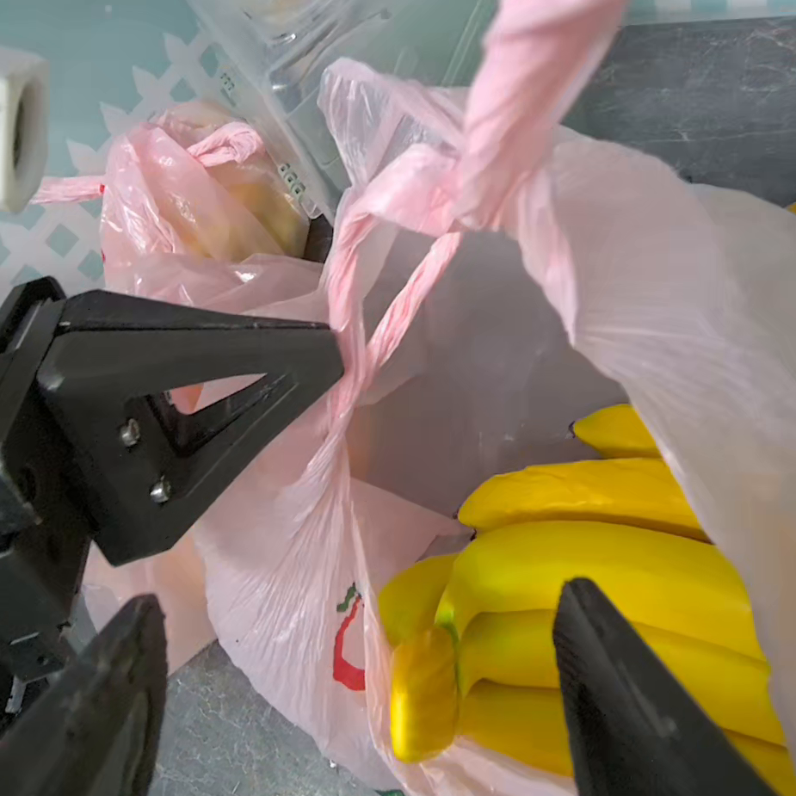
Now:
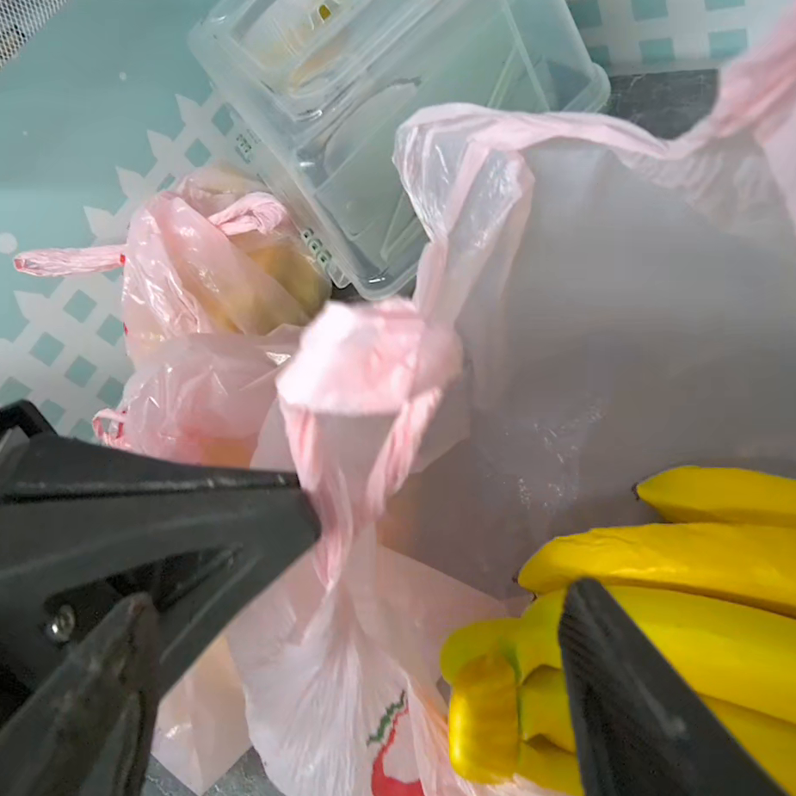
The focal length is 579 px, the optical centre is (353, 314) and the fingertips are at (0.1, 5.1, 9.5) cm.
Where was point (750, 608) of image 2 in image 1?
[667, 535]
